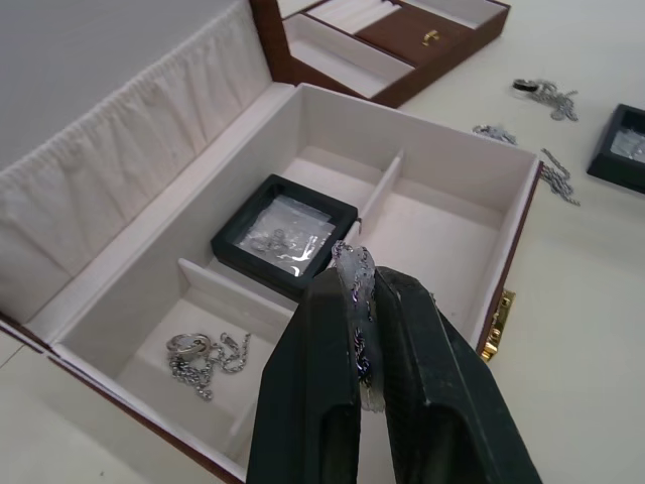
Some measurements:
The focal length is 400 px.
### depth check: point (x=129, y=157) vs point (x=431, y=204), which is farther
Point (x=431, y=204)

### For point (x=187, y=325) and point (x=393, y=323), which is farther from the camera?
Point (x=187, y=325)

### Please verify whether the lens is less than 10 centimetres from point (x=379, y=245).
No

### What depth would a depth sensor at the camera report for point (x=187, y=445) (cm)?
14.3 centimetres

